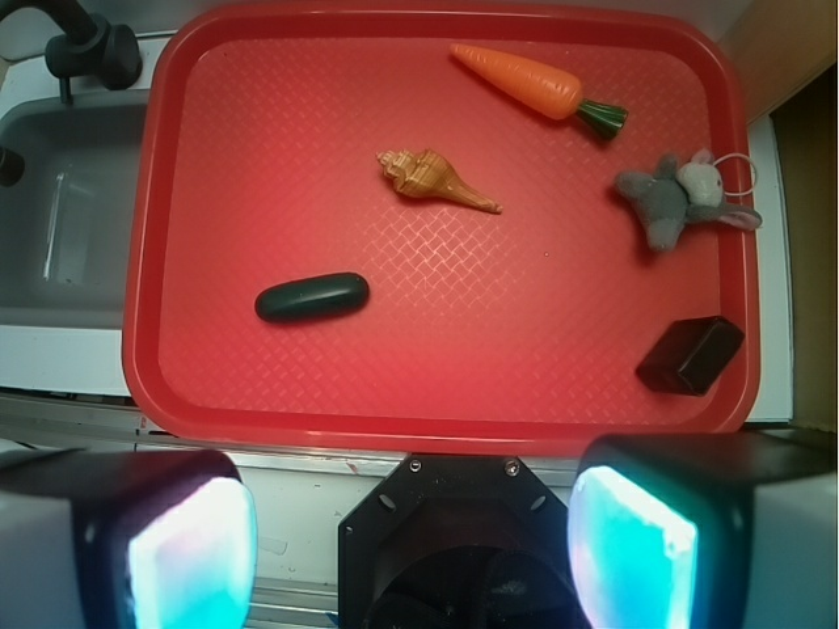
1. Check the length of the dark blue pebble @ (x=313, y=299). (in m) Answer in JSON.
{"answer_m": 0.07}
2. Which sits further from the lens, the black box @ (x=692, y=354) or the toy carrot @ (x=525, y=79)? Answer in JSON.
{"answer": "toy carrot"}
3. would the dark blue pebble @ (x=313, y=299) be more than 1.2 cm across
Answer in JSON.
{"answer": true}
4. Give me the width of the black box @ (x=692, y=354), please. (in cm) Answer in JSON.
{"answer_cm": 6}
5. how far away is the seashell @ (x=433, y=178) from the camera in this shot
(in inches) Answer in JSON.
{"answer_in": 11}
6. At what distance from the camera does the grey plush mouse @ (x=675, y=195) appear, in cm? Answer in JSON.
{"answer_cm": 26}
